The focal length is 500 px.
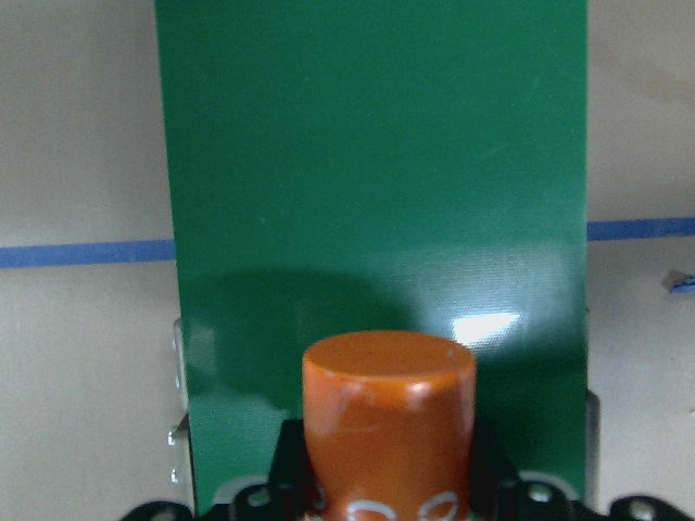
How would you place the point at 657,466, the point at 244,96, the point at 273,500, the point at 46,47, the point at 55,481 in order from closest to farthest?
the point at 273,500, the point at 244,96, the point at 46,47, the point at 55,481, the point at 657,466

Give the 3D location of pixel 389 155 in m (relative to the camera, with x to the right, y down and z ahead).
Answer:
(0.013, -0.036, 0.175)

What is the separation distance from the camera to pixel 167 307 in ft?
0.804

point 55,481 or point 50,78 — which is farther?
point 55,481

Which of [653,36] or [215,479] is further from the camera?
[653,36]

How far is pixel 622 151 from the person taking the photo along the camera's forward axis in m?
0.257

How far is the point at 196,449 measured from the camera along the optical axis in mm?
179

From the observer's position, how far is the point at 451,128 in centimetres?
17.6

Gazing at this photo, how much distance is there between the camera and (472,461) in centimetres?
14.0

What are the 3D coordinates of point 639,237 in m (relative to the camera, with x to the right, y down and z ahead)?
(0.150, -0.012, 0.263)

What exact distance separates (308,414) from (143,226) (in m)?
0.148

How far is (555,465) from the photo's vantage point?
0.193 meters

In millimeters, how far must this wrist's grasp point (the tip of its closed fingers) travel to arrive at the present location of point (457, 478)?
33

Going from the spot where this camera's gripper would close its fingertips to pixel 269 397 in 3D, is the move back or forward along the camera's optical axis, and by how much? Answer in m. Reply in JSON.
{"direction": "forward", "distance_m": 0.020}

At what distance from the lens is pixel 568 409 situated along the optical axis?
0.191 meters

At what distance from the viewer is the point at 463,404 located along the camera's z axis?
13.1cm

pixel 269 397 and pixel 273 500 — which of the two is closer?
pixel 273 500

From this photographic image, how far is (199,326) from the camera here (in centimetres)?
17.4

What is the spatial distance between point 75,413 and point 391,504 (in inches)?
7.51

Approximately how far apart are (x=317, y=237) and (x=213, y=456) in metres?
0.087

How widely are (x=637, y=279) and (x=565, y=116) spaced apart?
131 mm

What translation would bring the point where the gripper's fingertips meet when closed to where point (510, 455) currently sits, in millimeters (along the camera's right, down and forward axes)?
(49, 16, 31)

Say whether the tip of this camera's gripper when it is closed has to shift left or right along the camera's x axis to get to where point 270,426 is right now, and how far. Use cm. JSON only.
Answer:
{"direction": "left", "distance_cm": 4.1}

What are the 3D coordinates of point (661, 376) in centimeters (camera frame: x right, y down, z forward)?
(16.9, 6.4, 27.4)

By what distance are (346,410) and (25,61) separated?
8.67 inches

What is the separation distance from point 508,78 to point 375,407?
12.3cm

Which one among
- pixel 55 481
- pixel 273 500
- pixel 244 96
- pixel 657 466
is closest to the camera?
pixel 273 500
